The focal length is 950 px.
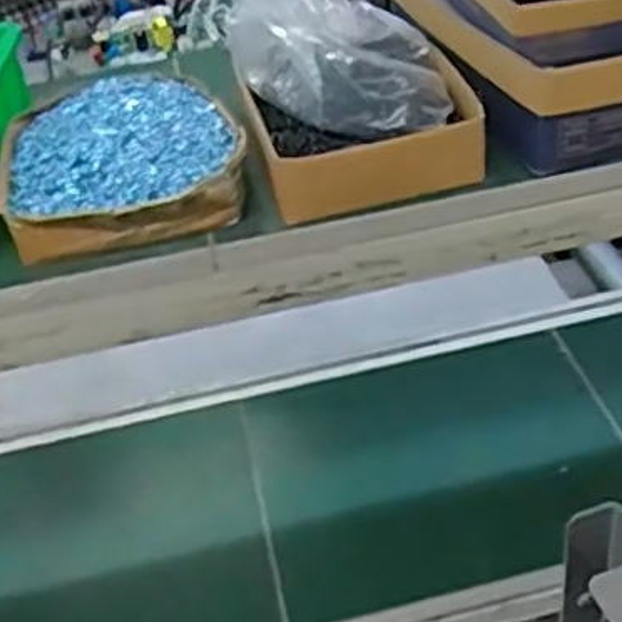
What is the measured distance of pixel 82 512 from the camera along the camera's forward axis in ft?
3.239

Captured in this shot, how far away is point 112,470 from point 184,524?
0.119 metres

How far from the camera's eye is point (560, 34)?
0.564 m

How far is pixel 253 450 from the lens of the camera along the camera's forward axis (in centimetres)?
99.6

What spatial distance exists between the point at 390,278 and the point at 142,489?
488 mm

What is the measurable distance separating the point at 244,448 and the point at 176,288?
443mm

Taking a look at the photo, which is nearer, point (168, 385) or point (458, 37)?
point (458, 37)

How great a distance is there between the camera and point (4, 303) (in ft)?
1.854

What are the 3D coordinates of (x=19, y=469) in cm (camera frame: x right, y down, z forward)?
(-31.4, 17.0, 104.5)

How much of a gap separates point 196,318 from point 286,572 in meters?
0.376

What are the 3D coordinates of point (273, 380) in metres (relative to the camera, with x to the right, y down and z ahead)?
(-0.043, 0.079, 1.096)

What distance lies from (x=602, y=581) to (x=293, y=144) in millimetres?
366

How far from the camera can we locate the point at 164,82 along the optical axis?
67.8 cm

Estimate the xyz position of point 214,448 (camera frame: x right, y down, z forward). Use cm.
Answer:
(-10.1, 14.4, 100.8)

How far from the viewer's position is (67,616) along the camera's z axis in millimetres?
867

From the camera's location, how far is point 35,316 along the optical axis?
1.883ft

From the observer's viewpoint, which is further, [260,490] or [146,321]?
[260,490]

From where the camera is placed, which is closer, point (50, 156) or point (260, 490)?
point (50, 156)

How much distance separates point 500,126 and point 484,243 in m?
0.077

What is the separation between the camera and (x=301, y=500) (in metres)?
0.938

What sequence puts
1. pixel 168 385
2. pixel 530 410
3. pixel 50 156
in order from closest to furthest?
pixel 50 156 < pixel 530 410 < pixel 168 385

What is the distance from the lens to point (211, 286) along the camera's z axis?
58.9 centimetres

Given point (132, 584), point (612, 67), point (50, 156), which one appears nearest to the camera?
point (612, 67)
